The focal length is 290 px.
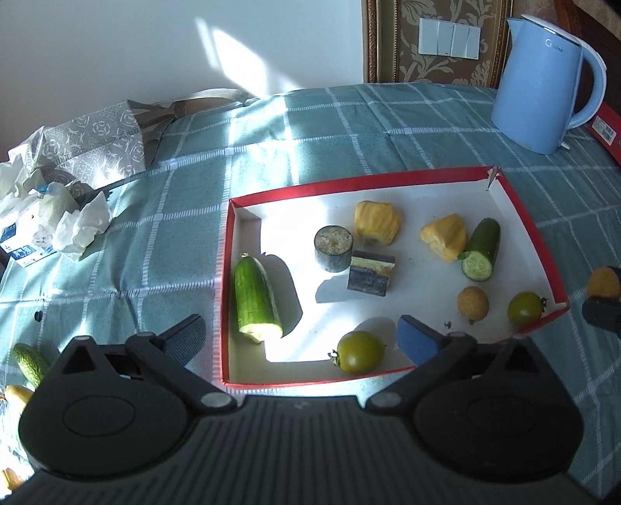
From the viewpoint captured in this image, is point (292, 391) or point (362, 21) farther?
point (362, 21)

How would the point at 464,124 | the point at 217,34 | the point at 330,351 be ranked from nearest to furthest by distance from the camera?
the point at 330,351
the point at 464,124
the point at 217,34

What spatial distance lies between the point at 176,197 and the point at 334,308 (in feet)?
0.833

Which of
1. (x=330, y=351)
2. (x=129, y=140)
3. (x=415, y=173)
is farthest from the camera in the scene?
(x=129, y=140)

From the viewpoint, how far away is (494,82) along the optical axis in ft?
1.799

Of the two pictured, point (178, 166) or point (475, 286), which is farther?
point (178, 166)

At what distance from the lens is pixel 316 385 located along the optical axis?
208mm

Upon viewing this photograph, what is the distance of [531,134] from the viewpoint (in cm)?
34.7

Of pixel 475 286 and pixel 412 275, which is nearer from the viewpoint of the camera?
pixel 475 286

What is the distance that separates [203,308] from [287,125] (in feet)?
1.011

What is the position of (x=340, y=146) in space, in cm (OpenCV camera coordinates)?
(5.5, -13.9, 38.4)

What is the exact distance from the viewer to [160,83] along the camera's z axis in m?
0.559

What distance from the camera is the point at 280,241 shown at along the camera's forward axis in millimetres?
292

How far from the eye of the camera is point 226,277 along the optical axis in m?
0.242

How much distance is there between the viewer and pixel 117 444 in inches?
1.60

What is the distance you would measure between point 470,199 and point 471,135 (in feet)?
0.556

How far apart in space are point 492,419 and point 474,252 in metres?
0.218

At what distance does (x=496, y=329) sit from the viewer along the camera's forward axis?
0.211m

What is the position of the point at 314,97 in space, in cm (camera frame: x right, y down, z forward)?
(2.4, -27.3, 48.0)

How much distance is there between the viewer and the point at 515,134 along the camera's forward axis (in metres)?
0.370

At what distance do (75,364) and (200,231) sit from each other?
0.257 m

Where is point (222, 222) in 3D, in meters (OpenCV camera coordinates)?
(-0.089, -0.028, 0.322)

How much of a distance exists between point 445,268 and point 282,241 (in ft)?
0.537
